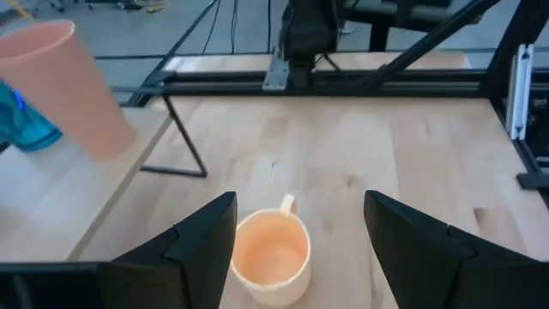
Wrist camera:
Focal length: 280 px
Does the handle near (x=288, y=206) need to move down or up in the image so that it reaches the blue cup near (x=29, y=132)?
Up.
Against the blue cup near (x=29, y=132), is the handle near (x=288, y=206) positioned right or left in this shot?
Right.
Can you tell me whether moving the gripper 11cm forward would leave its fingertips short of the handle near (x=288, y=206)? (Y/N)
Y.
